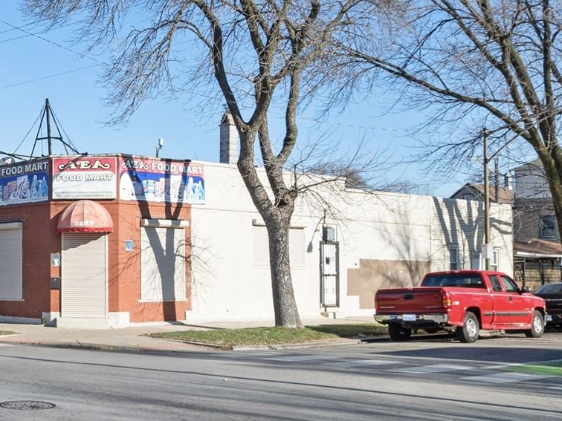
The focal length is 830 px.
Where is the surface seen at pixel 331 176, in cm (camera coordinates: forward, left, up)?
(2610, -157, 107)

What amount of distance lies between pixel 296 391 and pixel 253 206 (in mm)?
16744

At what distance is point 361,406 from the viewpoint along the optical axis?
10.6 m

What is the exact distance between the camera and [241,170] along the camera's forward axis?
2225 cm

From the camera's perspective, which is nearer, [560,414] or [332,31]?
[560,414]

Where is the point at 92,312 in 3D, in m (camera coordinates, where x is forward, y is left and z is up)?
(24.48, 5.57, -3.03)

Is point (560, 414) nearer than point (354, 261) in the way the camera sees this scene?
Yes

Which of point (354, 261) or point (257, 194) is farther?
point (354, 261)

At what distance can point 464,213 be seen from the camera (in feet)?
122

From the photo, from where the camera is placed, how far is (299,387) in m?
12.2

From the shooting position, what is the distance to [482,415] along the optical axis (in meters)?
10.2

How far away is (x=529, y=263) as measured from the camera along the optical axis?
45.3 metres

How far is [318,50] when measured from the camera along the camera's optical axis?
21071 millimetres

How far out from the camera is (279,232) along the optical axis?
22442 millimetres

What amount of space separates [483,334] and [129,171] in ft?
39.2

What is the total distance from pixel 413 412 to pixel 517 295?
549 inches

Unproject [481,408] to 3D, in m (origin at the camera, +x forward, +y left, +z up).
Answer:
(10.82, -2.57, -2.54)

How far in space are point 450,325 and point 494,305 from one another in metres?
2.20

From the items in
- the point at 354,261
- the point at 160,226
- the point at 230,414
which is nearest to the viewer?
the point at 230,414

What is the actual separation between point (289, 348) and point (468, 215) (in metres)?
19.1

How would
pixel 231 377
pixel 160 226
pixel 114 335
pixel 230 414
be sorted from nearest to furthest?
1. pixel 230 414
2. pixel 231 377
3. pixel 114 335
4. pixel 160 226

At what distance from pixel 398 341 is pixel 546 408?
11.7 meters

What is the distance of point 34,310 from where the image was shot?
25.1 m
